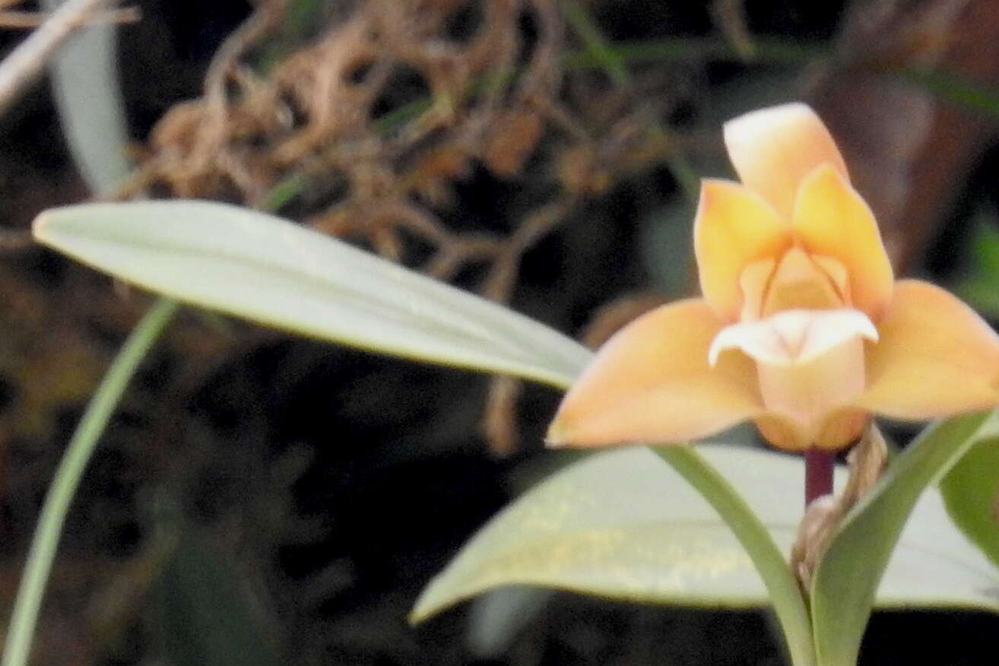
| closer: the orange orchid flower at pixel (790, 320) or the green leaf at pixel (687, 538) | The orange orchid flower. |
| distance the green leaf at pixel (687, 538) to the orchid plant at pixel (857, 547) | 43 millimetres. |
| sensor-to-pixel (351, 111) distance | 305 millimetres. |
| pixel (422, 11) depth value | 313 millimetres. |
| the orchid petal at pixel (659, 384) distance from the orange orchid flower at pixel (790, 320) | 10 millimetres. |
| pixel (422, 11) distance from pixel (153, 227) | 138 millimetres. |
